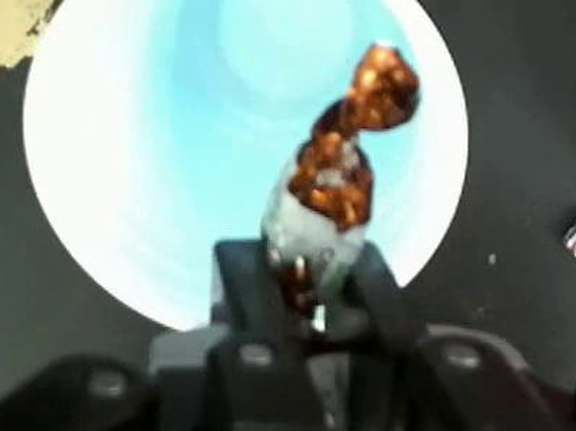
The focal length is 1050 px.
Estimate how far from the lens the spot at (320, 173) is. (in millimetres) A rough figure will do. Estimated at 161mm.
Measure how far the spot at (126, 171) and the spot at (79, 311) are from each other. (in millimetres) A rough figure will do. Around 141mm.
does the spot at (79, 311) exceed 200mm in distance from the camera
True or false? true
